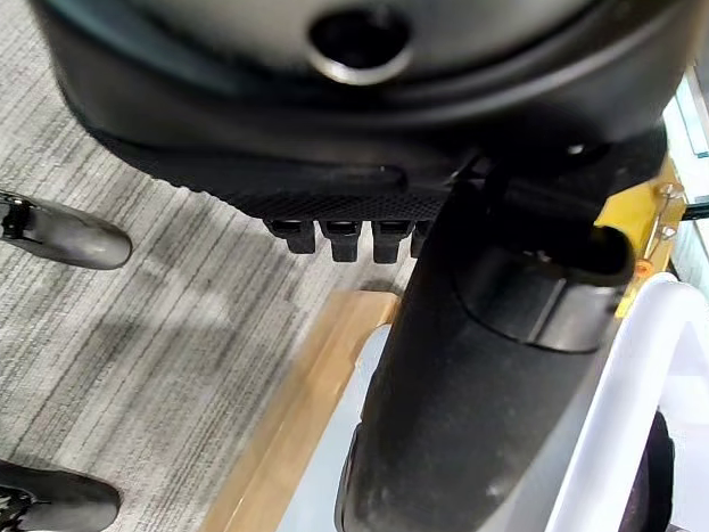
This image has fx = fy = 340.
The spot at pixel [304, 115] is less than 2.3 cm from camera, true?
Answer:
No
Work out how far the spot at pixel [591, 426] is from the camera's viewpoint. I need it in cm. Just the number.
Answer:
18.1
Distance from camera: which is greater, the spot at pixel [208, 431] or the spot at pixel [67, 305]?
Answer:
spot at pixel [208, 431]
Verify: the spot at pixel [533, 430] has smaller depth from the camera than the spot at pixel [246, 255].
Answer:
Yes
From where this photo was taken, how far away is the spot at pixel [157, 214], in cm? Just the number.
Answer:
47.4
How far would I have to move to get from the spot at pixel [533, 430] to the spot at pixel [246, 255] in a straight line, in cm? Just the number.
Answer:
50.0
how far the spot at pixel [67, 305] from the spot at pixel [157, 214]
I need it in cm. Just the number.
Answer:
15.0
